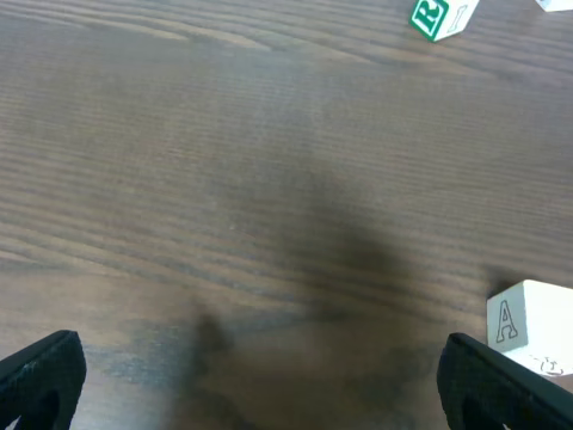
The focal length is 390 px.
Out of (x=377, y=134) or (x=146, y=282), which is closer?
(x=146, y=282)

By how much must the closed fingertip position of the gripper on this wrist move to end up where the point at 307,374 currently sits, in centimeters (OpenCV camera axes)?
(1.7, 3.6, 7.6)

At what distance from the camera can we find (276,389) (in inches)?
6.56

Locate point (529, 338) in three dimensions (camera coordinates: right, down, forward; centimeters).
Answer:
(9.5, 4.8, 15.8)

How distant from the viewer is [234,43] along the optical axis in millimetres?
276

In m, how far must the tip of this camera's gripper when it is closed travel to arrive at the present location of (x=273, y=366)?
0.084

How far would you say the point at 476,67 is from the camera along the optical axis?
0.934 ft

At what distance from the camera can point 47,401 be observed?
3.08 inches

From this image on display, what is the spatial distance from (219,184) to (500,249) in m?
0.155

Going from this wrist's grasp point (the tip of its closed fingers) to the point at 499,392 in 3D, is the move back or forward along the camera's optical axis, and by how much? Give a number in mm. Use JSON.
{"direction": "back", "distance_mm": 20}

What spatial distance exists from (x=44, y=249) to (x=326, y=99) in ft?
0.616

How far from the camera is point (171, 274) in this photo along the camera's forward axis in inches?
7.39

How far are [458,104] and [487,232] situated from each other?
9.5 cm

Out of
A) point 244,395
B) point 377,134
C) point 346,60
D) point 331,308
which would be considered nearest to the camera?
point 244,395

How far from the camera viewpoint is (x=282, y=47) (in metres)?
0.279

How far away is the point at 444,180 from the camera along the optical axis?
0.759 feet

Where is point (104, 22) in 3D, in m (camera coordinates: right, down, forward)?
(-0.136, -0.144, 0.278)

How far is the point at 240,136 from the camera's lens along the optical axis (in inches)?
9.22

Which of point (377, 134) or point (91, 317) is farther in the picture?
point (377, 134)

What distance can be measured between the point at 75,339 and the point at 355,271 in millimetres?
137

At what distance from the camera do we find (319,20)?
0.974 ft

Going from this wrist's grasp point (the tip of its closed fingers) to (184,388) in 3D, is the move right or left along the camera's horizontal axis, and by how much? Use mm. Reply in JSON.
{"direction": "left", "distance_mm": 36}

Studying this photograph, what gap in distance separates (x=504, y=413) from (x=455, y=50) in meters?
0.282

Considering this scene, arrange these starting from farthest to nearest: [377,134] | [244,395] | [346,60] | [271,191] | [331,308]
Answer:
1. [346,60]
2. [377,134]
3. [271,191]
4. [331,308]
5. [244,395]

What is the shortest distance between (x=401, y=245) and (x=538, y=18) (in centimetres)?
24.9

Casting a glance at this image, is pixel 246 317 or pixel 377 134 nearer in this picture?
pixel 246 317

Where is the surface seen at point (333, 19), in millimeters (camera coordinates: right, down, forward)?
(36, -149, 299)
